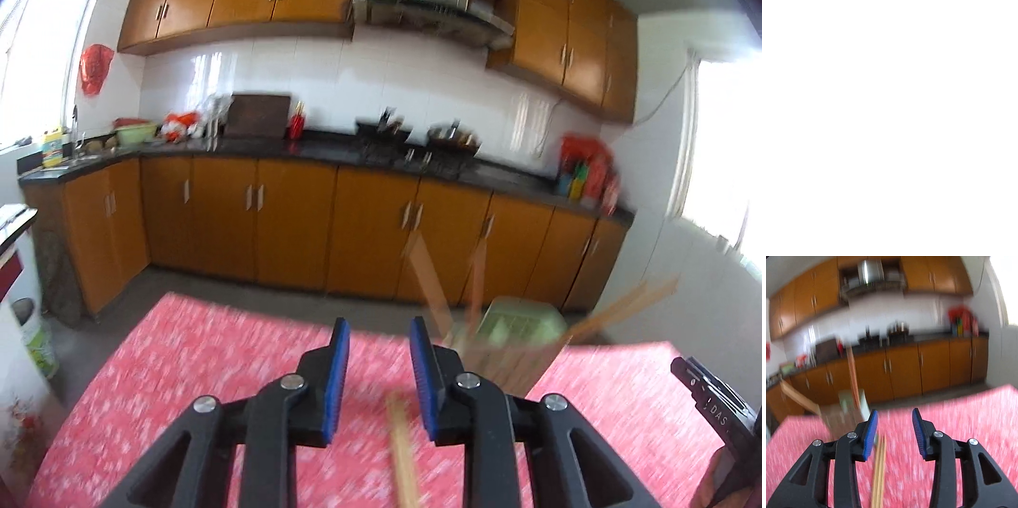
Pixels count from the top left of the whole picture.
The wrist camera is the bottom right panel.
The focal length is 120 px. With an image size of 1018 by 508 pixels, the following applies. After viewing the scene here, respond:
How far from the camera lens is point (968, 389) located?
148.9 cm

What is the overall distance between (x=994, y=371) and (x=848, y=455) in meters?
1.931

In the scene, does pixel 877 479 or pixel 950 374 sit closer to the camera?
pixel 877 479

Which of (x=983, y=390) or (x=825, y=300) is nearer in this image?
(x=825, y=300)

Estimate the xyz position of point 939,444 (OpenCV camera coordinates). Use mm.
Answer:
(30, 40, 66)

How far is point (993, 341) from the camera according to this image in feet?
3.750

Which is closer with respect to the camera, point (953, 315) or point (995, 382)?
point (995, 382)

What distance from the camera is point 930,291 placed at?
1.210 metres

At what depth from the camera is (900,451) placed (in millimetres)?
271

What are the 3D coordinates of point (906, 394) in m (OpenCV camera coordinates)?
(0.182, 0.155, 1.498)

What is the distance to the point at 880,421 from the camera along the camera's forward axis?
395 mm

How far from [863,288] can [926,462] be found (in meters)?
1.650

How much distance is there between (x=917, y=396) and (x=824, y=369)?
48.13 inches

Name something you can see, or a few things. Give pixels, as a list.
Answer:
- upright chopstick (851, 372)
- holder (853, 400)

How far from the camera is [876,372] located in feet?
4.457

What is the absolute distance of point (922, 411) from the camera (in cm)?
40.3

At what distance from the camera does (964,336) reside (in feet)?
4.299

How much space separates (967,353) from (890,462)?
5.123ft
